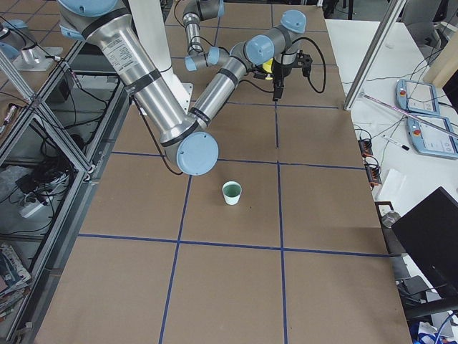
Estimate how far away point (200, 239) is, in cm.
102.9
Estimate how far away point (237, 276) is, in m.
0.952
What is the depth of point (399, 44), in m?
2.017
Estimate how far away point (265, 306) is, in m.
0.895
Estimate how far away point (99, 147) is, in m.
2.278
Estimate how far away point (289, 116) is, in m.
1.418
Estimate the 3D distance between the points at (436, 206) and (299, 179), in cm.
51.0
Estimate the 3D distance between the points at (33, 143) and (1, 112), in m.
0.923
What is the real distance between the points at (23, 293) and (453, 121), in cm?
270.6
